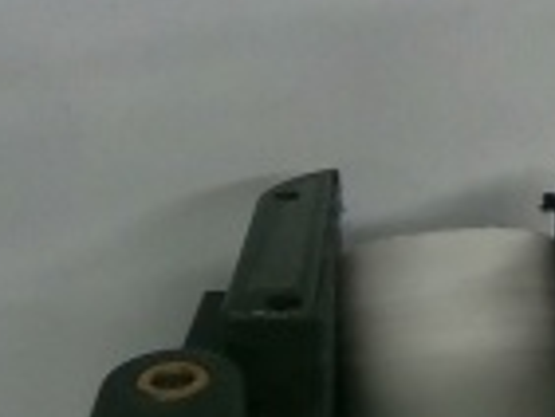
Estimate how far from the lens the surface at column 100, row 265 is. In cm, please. Its depth is about 11.6 cm.
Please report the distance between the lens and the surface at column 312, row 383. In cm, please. The camera is 7.2 cm from the surface at column 312, row 383.
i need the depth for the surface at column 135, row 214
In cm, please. Its depth is about 11.7 cm.
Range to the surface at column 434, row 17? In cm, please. Depth: 12.1 cm.
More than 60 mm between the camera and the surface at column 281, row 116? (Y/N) Y
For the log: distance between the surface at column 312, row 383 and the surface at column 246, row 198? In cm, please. ~4.8 cm
